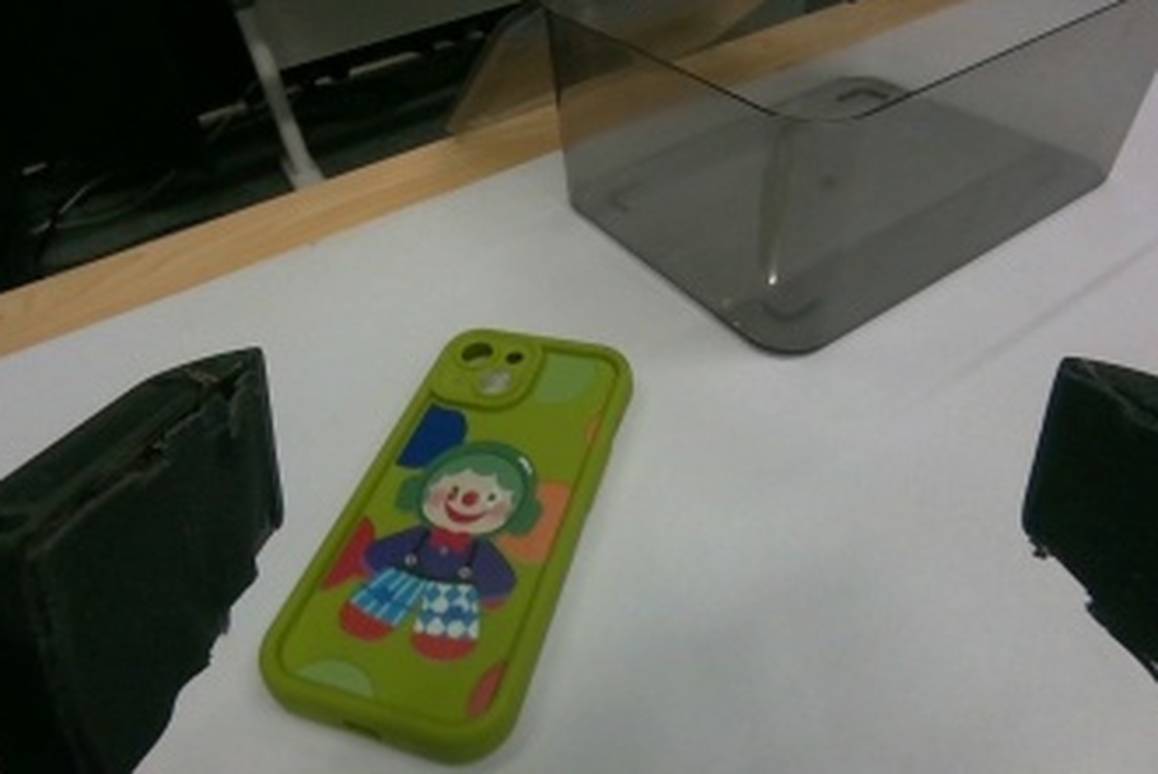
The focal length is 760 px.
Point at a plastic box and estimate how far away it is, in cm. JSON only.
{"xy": [732, 47], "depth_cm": 43.0}
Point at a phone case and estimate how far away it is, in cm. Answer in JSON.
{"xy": [404, 642], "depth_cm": 20.8}
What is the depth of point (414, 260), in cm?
36.0
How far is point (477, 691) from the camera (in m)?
0.196
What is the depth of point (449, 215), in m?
0.388
